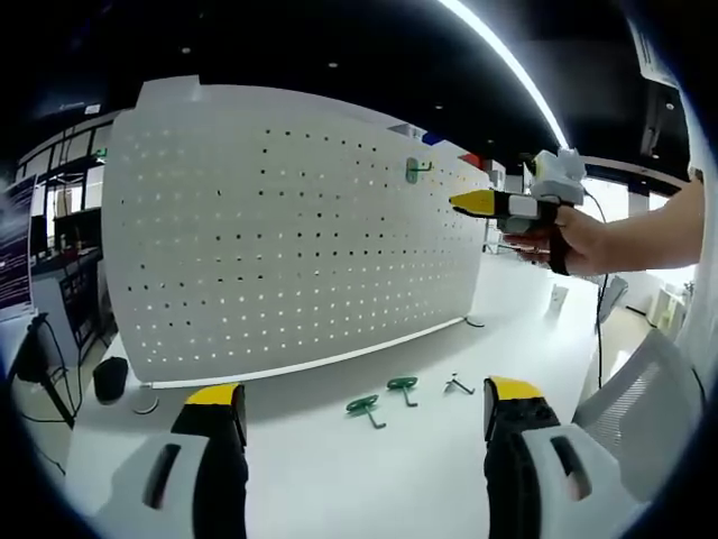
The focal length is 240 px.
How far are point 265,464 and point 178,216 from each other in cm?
28.5

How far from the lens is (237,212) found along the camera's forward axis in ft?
0.794

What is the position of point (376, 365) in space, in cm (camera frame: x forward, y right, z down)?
(37.5, 2.3, 15.2)

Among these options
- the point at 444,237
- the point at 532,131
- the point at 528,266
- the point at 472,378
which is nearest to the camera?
the point at 472,378

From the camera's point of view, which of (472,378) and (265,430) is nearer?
(265,430)

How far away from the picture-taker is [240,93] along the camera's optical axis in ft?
6.177

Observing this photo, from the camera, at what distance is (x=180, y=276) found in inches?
8.67

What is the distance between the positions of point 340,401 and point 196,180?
32.8cm

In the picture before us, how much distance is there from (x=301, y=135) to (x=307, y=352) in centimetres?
30.6

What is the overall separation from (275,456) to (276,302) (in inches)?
7.64

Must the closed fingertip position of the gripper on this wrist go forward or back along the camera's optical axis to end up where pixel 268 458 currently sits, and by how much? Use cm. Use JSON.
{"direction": "forward", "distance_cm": 5.5}

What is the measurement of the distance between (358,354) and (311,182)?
28.7 centimetres

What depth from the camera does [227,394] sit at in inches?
3.23

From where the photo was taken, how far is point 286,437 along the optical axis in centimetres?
21.4

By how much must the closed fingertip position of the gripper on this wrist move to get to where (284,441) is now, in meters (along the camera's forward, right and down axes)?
(0.083, -0.085, 0.137)

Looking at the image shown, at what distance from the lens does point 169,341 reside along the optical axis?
0.736 feet

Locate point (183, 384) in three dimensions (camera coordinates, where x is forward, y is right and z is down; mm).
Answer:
(242, -259, 159)

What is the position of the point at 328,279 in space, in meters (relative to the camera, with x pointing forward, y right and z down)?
(0.331, -0.048, 0.007)

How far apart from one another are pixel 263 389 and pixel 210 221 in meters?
0.233

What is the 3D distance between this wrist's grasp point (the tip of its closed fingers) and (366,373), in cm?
25.0

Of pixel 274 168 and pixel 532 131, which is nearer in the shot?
pixel 274 168

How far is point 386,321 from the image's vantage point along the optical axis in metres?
0.415

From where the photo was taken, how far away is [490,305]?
669 millimetres

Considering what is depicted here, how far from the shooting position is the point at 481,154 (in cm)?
394.2

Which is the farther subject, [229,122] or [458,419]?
[458,419]

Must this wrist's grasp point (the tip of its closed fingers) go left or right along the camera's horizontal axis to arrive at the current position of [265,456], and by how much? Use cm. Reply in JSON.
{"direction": "left", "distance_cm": 10.1}

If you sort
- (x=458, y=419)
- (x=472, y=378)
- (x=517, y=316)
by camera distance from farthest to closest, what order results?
(x=517, y=316) > (x=472, y=378) > (x=458, y=419)
